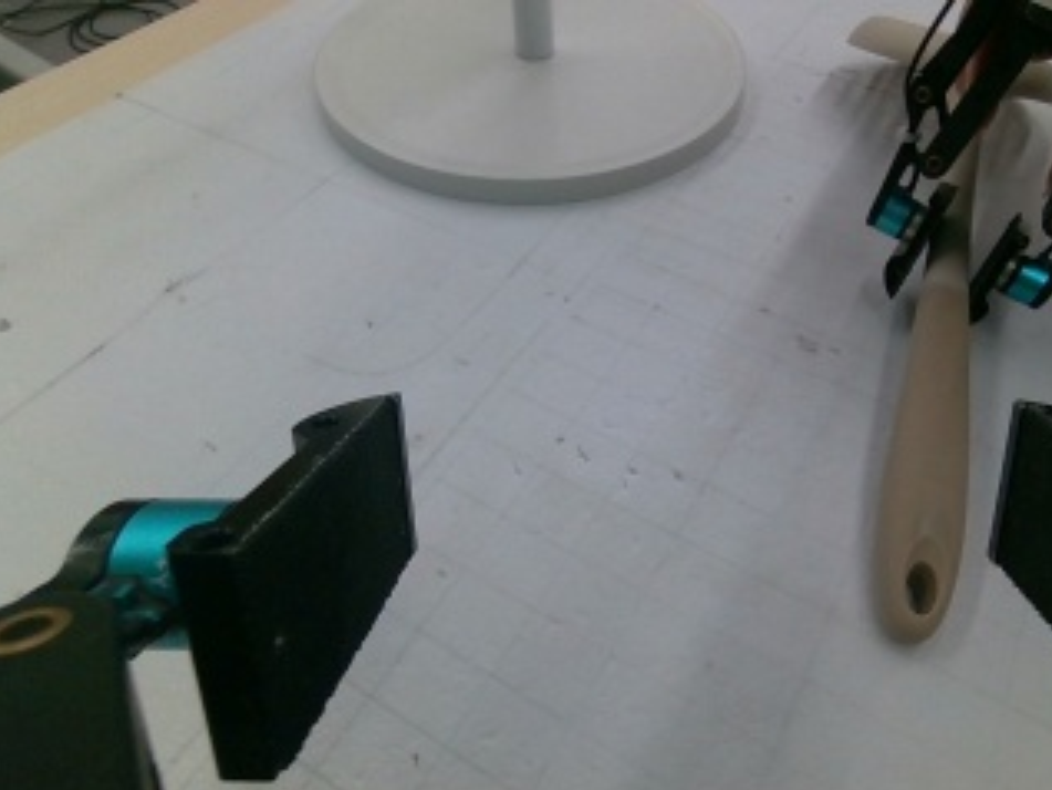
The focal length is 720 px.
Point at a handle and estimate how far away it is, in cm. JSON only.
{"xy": [930, 449], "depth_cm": 21.4}
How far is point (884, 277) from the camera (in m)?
0.268
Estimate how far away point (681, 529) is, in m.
0.215
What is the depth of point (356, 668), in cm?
18.7
